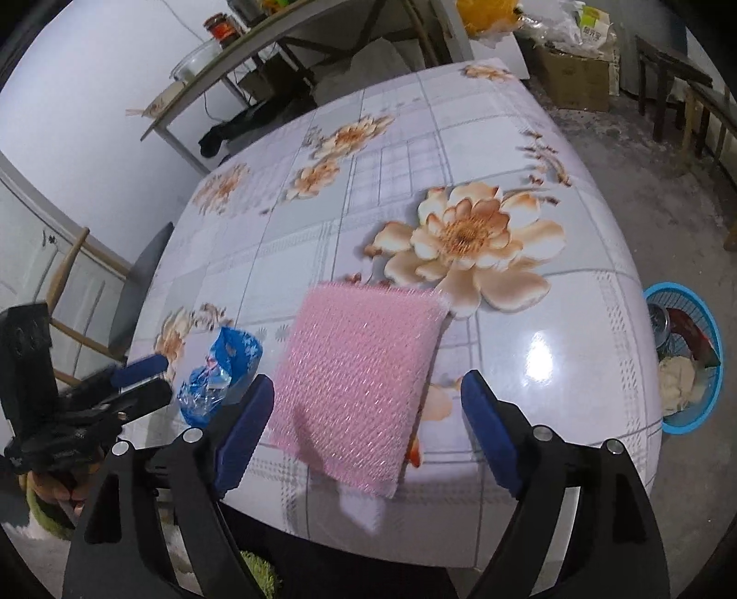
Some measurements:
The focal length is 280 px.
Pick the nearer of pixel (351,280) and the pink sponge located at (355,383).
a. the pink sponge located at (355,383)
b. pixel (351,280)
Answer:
a
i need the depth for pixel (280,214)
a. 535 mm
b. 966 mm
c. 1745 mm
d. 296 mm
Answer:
d
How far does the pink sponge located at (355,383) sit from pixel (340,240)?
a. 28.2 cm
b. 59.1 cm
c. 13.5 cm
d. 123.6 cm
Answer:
c
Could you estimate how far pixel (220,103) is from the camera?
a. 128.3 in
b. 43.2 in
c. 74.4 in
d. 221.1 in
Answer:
b
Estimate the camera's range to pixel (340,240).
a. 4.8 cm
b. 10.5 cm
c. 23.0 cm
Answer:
c
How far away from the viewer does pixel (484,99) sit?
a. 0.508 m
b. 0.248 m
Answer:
b
